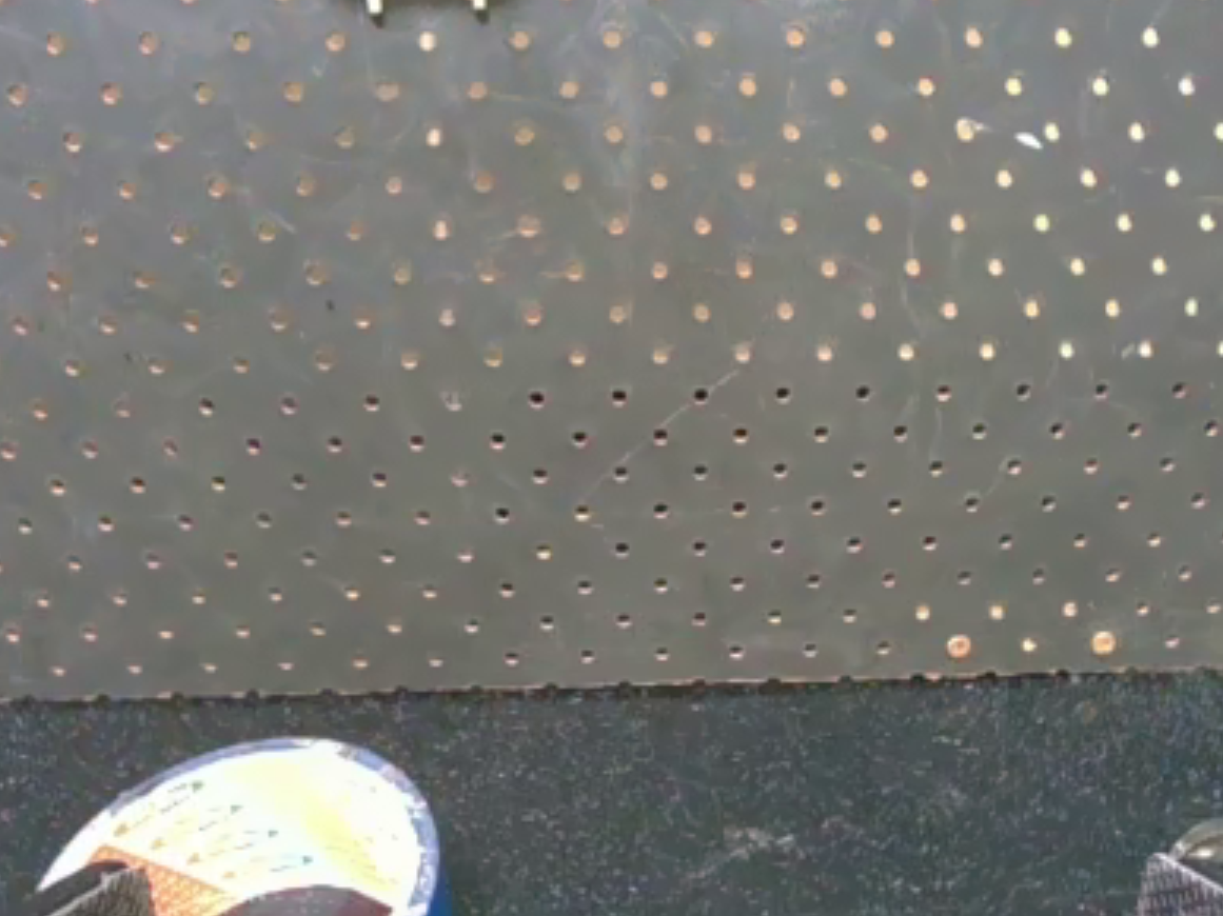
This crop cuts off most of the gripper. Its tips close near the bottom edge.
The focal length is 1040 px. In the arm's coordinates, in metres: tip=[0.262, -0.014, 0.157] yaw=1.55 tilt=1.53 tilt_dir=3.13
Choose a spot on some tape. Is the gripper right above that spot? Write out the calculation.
Tape: pixel (260, 911)
Spot straight below the gripper: below the picture
Offset right in the picture ≈ -0.110 m
Offset up in the picture ≈ 0.122 m
Picture right, in the arm's axes = (cos(yaw), sin(yaw)) = (cos(1.55), sin(1.55)) = (0.021, 1.000)
Picture up, in the arm's axes = (-sin(yaw), cos(yaw)) = (-1.000, 0.021)
Move = offset right * picture right + offset up * picture up = -0.110 * (0.021, 1.000) + 0.122 * (-1.000, 0.021) = (-0.124, -0.107) m
New position = tip + move = (0.262, -0.014) + (-0.124, -0.107) = (0.138, -0.121) m
Distance to move = sqrt((-0.124)^2 + (-0.107)^2) = 0.164 m
Lined up (within 0.02 m)? 0.164 >= 0.02, so no
